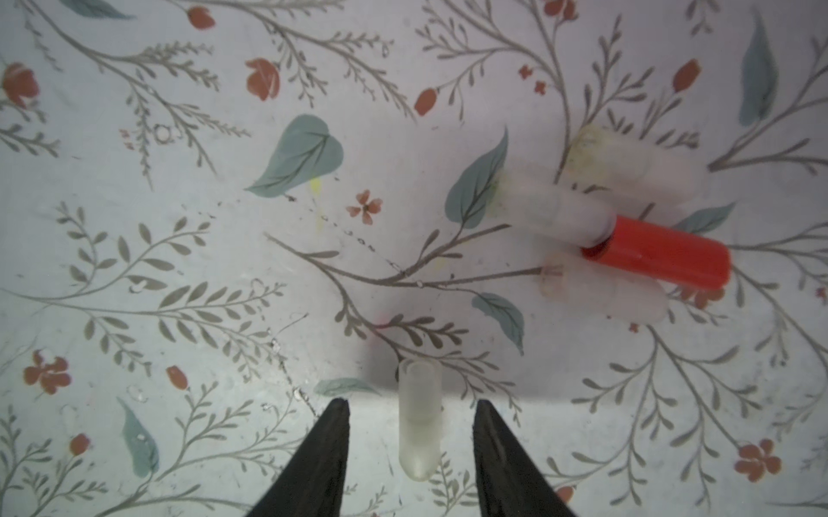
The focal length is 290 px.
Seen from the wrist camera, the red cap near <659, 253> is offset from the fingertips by 8 cm to the right.
